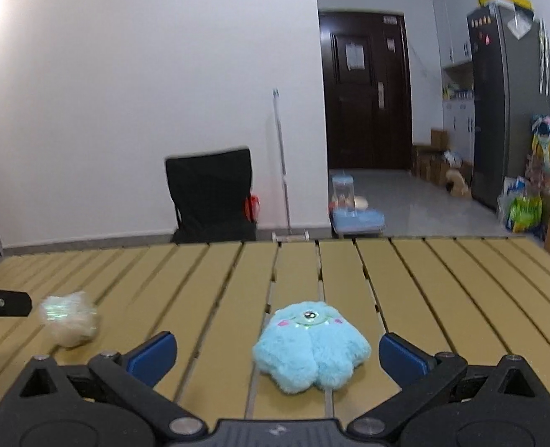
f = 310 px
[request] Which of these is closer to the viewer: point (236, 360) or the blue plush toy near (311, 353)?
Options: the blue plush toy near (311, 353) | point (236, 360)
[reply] the blue plush toy near (311, 353)
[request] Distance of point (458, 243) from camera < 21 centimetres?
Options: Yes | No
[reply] No
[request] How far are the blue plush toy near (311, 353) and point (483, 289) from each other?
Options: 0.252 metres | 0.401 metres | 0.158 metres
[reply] 0.252 metres
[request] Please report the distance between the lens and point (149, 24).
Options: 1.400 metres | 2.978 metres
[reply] 1.400 metres
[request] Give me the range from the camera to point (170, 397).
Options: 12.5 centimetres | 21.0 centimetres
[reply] 21.0 centimetres
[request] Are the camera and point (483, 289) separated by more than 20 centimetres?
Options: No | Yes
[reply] Yes
